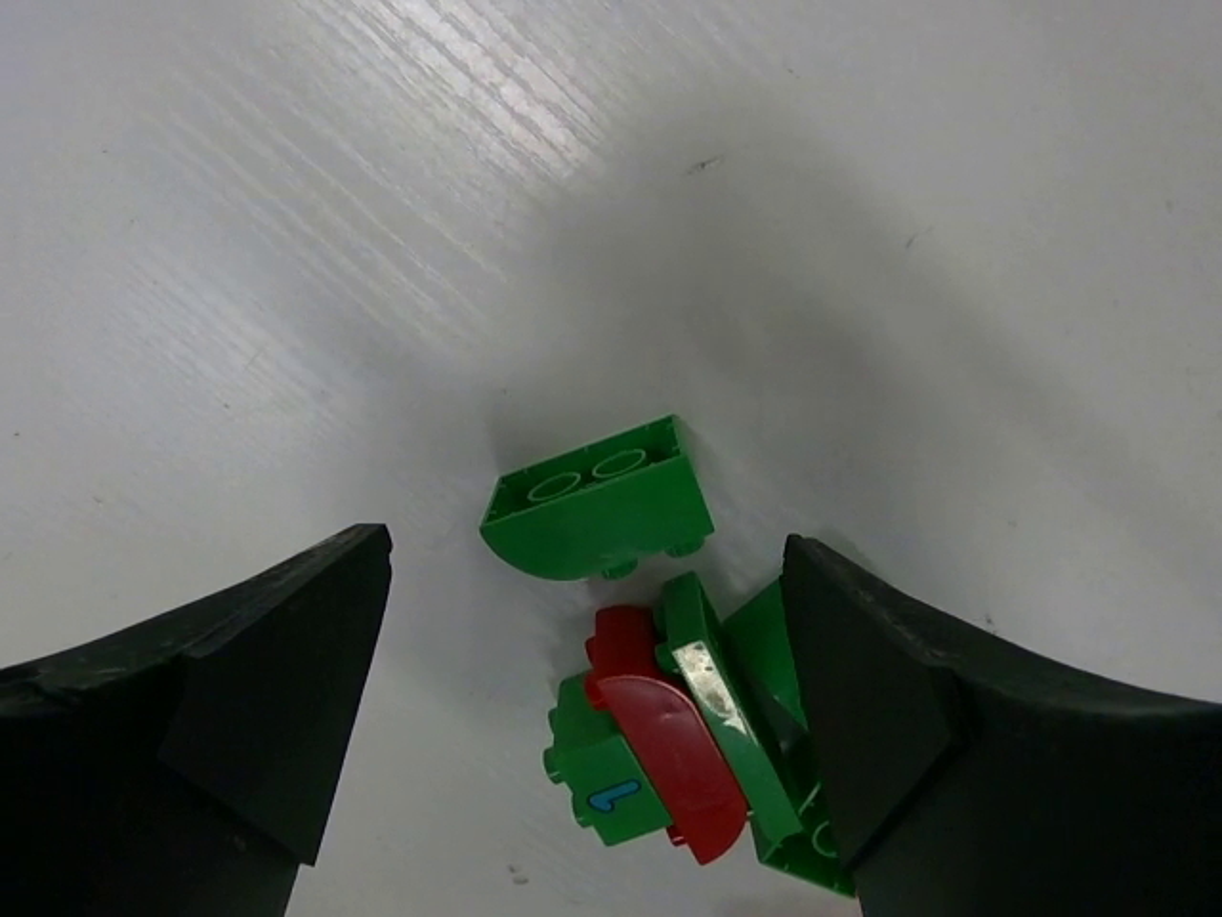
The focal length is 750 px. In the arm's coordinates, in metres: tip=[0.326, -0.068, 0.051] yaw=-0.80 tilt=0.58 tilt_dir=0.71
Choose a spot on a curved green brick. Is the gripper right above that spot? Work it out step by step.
Curved green brick: pixel (596, 501)
Going straight down, the gripper lands at: (580, 528)
Offset right in the picture ~ 0.003 m
Offset up in the picture ~ 0.006 m
Picture right, in the arm's axes = (cos(yaw), sin(yaw)) = (cos(-0.80), sin(-0.80)) = (0.697, -0.717)
Picture up, in the arm's axes = (-sin(yaw), cos(yaw)) = (0.717, 0.697)
Move = offset right * picture right + offset up * picture up = 0.003 * (0.697, -0.717) + 0.006 * (0.717, 0.697) = (0.006, 0.002) m
Target = tip + move = (0.326, -0.068) + (0.006, 0.002) = (0.332, -0.066) m
Distance to move = sqrt(0.006**2 + 0.002**2) = 0.006 m
Lined up (within 0.02 m)? 0.006 < 0.02, so yes
